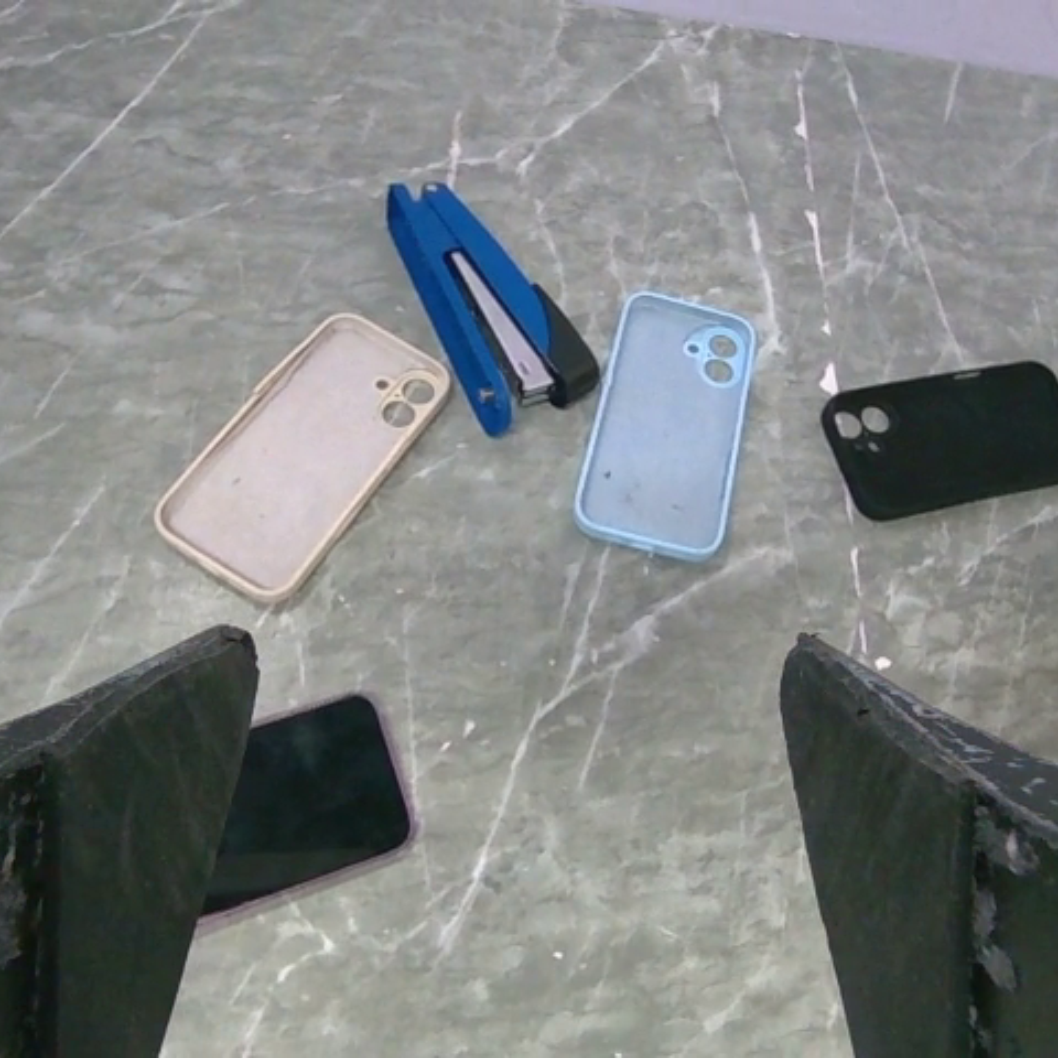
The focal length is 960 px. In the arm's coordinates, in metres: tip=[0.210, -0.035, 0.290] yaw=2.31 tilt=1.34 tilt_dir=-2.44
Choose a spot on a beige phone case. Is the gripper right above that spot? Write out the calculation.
Beige phone case: at (307, 452)
Going straight down, the gripper lands at: (425, 864)
Error right in the picture ≈ -0.070 m
Error up in the picture ≈ 0.189 m
Picture right, in the arm's axes = (cos(yaw), sin(yaw)) = (cos(2.31), sin(2.31)) = (-0.674, 0.739)
Picture up, in the arm's axes = (-sin(yaw), cos(yaw)) = (-0.739, -0.674)
Move = error right × picture right + error up × picture up = -0.070 × (-0.674, 0.739) + 0.189 × (-0.739, -0.674) = (-0.092, -0.179) m
Goal = tip + move = (0.210, -0.035) + (-0.092, -0.179) = (0.118, -0.214) m
Length of the move = √((-0.092)² + (-0.179)²) = 0.201 m
Lined up (within 0.02 m)? 0.201 ≥ 0.02, so no
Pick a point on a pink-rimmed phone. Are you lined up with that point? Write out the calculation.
Pink-rimmed phone: at (307, 807)
Going straight down, the gripper lands at: (425, 864)
Error right in the picture ≈ -0.050 m
Error up in the picture ≈ 0.020 m
Picture right, in the arm's axes = (cos(yaw), sin(yaw)) = (cos(2.31), sin(2.31)) = (-0.674, 0.739)
Picture up, in the arm's axes = (-sin(yaw), cos(yaw)) = (-0.739, -0.674)
Move = error right × picture right + error up × picture up = -0.050 × (-0.674, 0.739) + 0.020 × (-0.739, -0.674) = (0.019, -0.050) m
Goal = tip + move = (0.210, -0.035) + (0.019, -0.050) = (0.229, -0.085) m
Length of the move = √(0.019² + (-0.050)²) = 0.053 m
Lined up (within 0.02 m)? 0.053 ≥ 0.02, so no
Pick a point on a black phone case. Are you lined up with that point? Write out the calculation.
Black phone case: at (959, 437)
Going straight down, the gripper lands at: (425, 864)
Error right in the picture ≈ 0.278 m
Error up in the picture ≈ 0.231 m
Picture right, in the arm's axes = (cos(yaw), sin(yaw)) = (cos(2.31), sin(2.31)) = (-0.674, 0.739)
Picture up, in the arm's axes = (-sin(yaw), cos(yaw)) = (-0.739, -0.674)
Move = error right × picture right + error up × picture up = 0.278 × (-0.674, 0.739) + 0.231 × (-0.739, -0.674) = (-0.358, 0.050) m
Goal = tip + move = (0.210, -0.035) + (-0.358, 0.050) = (-0.148, 0.015) m
Length of the move = √((-0.358)² + 0.050²) = 0.361 m
Lined up (within 0.02 m)? 0.361 ≥ 0.02, so no
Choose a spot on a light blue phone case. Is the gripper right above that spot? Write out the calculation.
Light blue phone case: at (668, 426)
Going straight down, the gripper lands at: (425, 864)
Error right in the picture ≈ 0.113 m
Error up in the picture ≈ 0.223 m
Picture right, in the arm's axes = (cos(yaw), sin(yaw)) = (cos(2.31), sin(2.31)) = (-0.674, 0.739)
Picture up, in the arm's axes = (-sin(yaw), cos(yaw)) = (-0.739, -0.674)
Move = error right × picture right + error up × picture up = 0.113 × (-0.674, 0.739) + 0.223 × (-0.739, -0.674) = (-0.241, -0.067) m
Goal = tip + move = (0.210, -0.035) + (-0.241, -0.067) = (-0.031, -0.102) m
Length of the move = √((-0.241)² + (-0.067)²) = 0.250 m
Lined up (within 0.02 m)? 0.250 ≥ 0.02, so no
